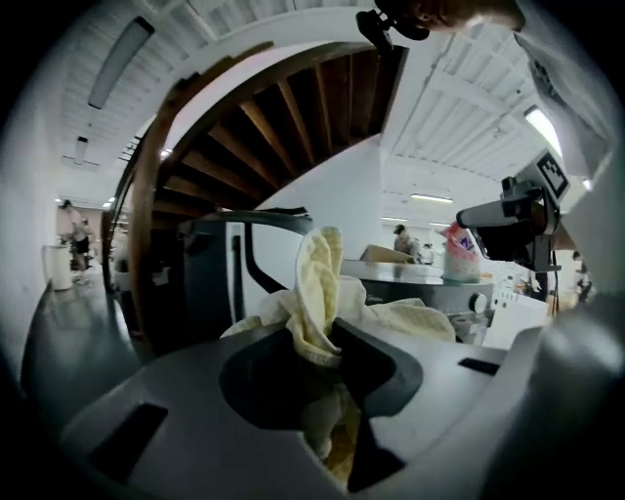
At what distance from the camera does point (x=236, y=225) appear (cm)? 55.7 centimeters.
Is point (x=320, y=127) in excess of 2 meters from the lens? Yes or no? No.
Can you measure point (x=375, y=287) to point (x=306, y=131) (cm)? 155.6 centimeters.
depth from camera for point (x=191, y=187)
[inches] 40.8 inches.
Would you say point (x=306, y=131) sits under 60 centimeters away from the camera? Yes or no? No.
